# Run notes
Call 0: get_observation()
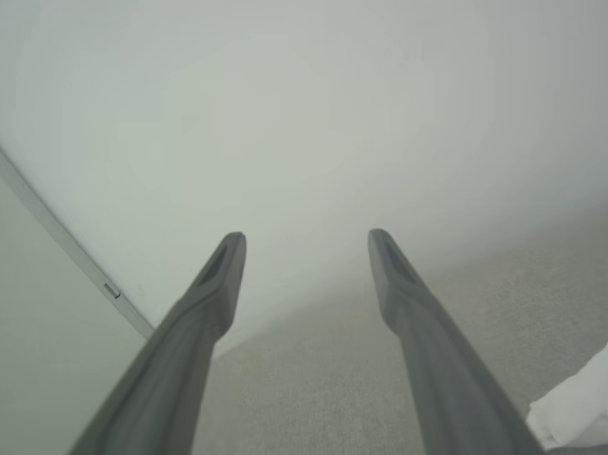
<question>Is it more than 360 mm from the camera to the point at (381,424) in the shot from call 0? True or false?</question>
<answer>false</answer>
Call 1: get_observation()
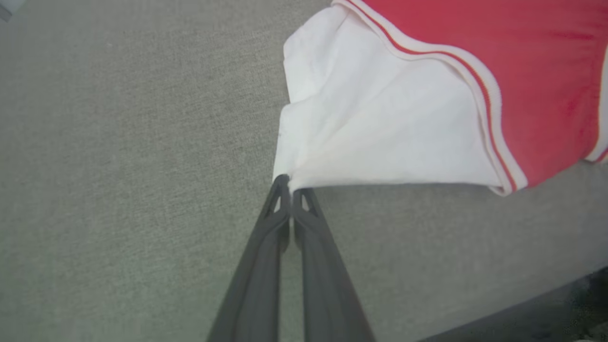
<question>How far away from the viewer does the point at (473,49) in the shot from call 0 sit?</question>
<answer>411 mm</answer>
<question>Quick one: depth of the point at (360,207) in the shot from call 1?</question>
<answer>131 mm</answer>
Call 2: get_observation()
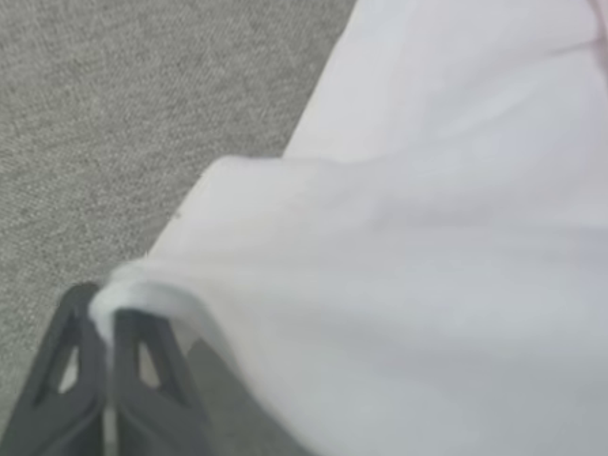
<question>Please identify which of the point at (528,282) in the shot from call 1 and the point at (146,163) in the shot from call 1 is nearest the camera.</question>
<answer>the point at (528,282) in the shot from call 1</answer>
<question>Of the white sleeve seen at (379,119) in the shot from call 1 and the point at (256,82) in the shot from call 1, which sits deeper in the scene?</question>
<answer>the point at (256,82) in the shot from call 1</answer>
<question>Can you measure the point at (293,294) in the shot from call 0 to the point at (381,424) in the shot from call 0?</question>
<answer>368 mm</answer>
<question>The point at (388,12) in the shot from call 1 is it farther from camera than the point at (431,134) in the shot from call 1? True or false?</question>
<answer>true</answer>
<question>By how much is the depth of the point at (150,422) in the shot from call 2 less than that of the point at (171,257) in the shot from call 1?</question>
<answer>55 mm</answer>
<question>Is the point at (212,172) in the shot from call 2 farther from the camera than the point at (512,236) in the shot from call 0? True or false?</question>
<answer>false</answer>
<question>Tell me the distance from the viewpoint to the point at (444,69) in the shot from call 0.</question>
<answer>426 mm</answer>
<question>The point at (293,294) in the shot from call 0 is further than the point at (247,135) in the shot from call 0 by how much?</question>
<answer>125 mm</answer>
